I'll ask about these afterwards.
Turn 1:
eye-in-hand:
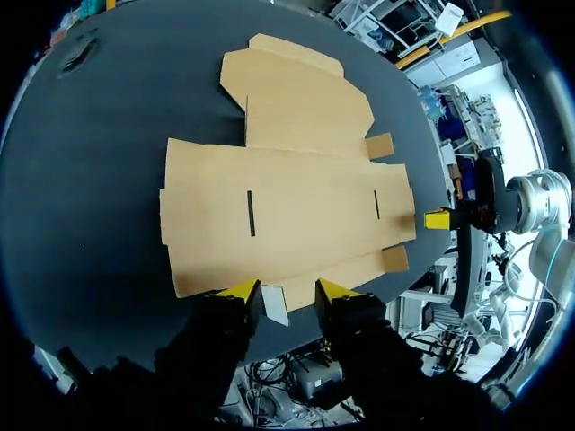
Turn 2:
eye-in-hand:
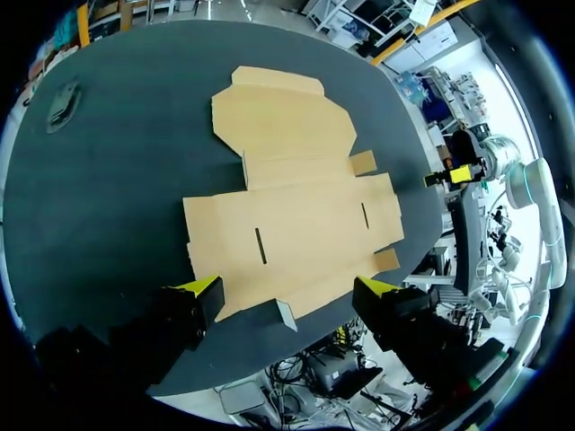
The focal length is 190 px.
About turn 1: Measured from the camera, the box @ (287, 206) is 199 mm away.
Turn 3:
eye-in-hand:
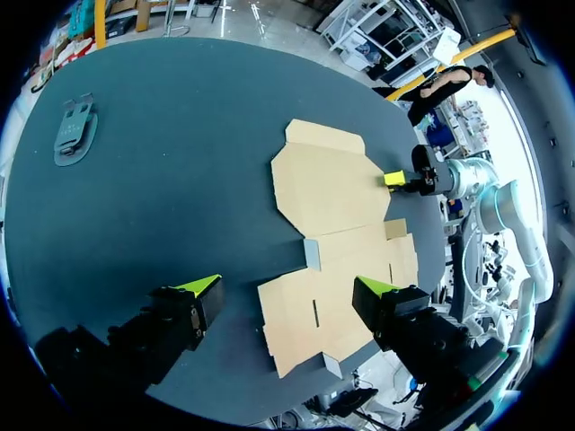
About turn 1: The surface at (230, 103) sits 183 mm from the camera.
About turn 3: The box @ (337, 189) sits 292 mm from the camera.
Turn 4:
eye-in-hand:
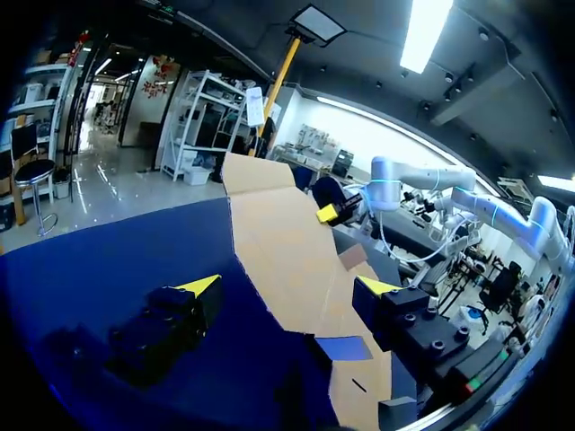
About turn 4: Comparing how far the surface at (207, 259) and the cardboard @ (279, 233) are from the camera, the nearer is the cardboard @ (279, 233).
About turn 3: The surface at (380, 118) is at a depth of 451 mm.
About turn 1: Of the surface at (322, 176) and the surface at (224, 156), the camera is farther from the surface at (322, 176).
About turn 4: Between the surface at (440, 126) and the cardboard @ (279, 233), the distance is 5211 mm.
